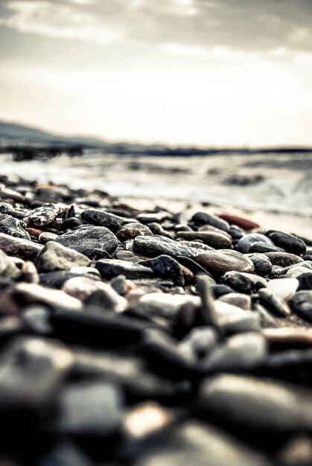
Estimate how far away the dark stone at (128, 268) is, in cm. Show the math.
Opposite edges: (96, 268), (151, 270)
Actual span ~ 4.7 cm
Apparent span = sqrt((151 - 96)**2 + (270 - 268)**2) = 55 px
Focal length ~ 680 px
Distance = focal length * actual span / apparent span = 680 * 4.7 / 55 = 58.1 cm
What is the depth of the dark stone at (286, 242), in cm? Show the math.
Opposite edges: (266, 234), (306, 247)
Actual span ~ 4.6 cm
Apparent span = sqrt((306 - 266)**2 + (247 - 234)**2) = 42 px
Distance = focal length * actual span / apparent span = 680 * 4.6 / 42 = 74.5 cm
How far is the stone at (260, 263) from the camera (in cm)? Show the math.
Opposite edges: (254, 253), (265, 276)
Actual span ~ 2.4 cm
Apparent span = sqrt((265 - 254)**2 + (276 - 253)**2) = 25 px
Distance = focal length * actual span / apparent span = 680 * 2.4 / 25 = 65.3 cm
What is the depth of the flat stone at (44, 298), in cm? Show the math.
Opposite edges: (13, 289), (82, 304)
Actual span ~ 4.5 cm
Apparent span = sqrt((82 - 13)**2 + (304 - 289)**2) = 71 px
Distance = focal length * actual span / apparent span = 680 * 4.5 / 71 = 43.1 cm
